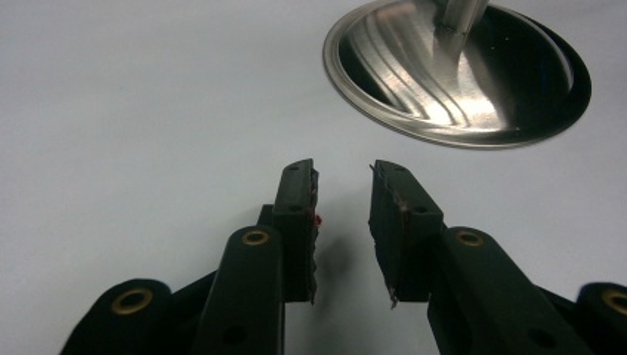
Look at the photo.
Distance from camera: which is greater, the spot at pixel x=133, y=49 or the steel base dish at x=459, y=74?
spot at pixel x=133, y=49
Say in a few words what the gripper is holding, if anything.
Nothing, it's empty
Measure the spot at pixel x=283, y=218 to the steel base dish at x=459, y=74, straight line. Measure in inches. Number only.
5.6
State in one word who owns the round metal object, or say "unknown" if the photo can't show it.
Unknown
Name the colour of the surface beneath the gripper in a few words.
White or light grey
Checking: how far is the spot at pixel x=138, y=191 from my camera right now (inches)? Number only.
5.3
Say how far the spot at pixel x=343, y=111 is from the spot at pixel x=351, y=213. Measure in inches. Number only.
2.3
